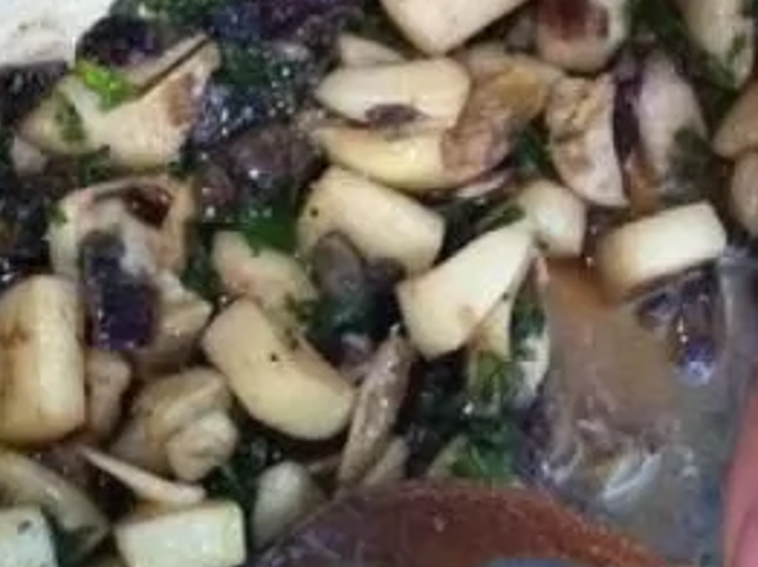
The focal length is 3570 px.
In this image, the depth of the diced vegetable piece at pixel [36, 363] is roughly 42 centimeters.
